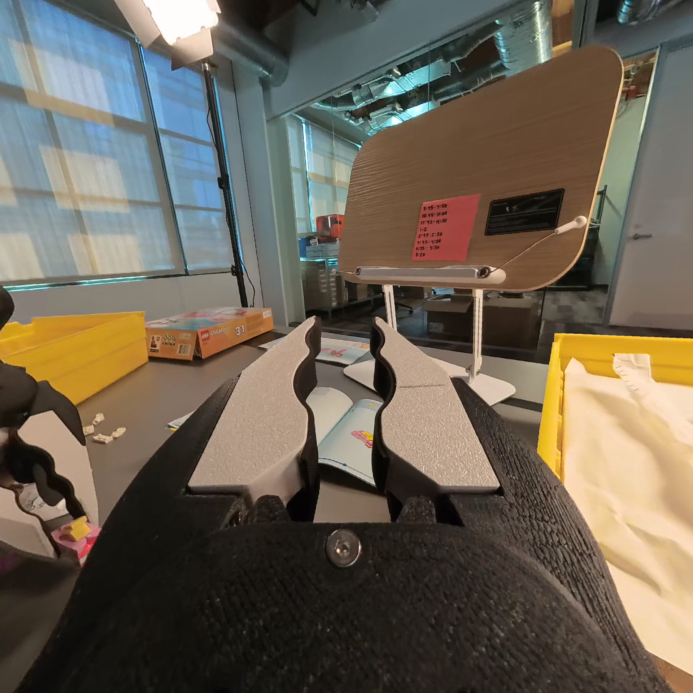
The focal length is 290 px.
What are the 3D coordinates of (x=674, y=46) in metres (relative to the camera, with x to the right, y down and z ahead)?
(2.632, -2.412, 2.334)

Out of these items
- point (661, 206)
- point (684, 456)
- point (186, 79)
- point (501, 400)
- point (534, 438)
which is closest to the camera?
point (684, 456)

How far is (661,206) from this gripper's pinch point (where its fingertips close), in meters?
4.050

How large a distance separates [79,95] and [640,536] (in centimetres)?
382.0

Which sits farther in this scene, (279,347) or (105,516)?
(105,516)

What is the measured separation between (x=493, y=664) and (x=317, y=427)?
0.291 meters

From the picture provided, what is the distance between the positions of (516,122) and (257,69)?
12.061ft

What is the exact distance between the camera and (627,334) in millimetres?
2800

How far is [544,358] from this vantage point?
2.293m

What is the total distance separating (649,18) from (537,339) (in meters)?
2.487

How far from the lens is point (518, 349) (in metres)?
2.509

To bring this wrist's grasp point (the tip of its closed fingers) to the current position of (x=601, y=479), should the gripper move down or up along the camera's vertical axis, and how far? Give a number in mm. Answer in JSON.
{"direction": "down", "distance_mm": 86}

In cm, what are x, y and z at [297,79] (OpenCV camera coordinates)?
(-49.5, -272.6, 296.5)

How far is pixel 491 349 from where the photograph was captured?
2572mm

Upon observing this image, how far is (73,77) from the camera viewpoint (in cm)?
230.6

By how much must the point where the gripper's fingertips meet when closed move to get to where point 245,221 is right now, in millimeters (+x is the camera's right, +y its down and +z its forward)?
(-1256, -1540, 3468)

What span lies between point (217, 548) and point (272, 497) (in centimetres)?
1.3

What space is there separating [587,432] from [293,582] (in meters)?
0.220

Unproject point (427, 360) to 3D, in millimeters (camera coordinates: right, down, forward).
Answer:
(29, 5, 103)

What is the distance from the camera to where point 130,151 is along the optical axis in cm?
265.7

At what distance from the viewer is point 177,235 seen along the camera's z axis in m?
3.070

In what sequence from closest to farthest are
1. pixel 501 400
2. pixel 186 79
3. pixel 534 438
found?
pixel 534 438 → pixel 501 400 → pixel 186 79

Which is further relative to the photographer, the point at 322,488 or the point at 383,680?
the point at 322,488

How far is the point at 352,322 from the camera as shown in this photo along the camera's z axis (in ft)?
12.801

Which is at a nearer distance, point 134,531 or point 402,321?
point 134,531

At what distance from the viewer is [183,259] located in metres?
3.148

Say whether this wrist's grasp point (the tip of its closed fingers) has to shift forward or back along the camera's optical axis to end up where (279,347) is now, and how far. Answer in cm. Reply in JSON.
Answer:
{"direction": "back", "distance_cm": 4.4}
